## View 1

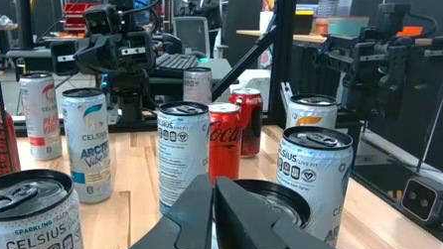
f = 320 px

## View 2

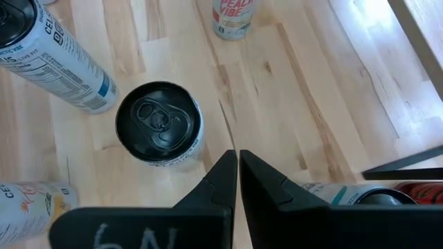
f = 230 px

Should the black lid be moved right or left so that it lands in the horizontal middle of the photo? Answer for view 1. left
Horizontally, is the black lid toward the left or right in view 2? left
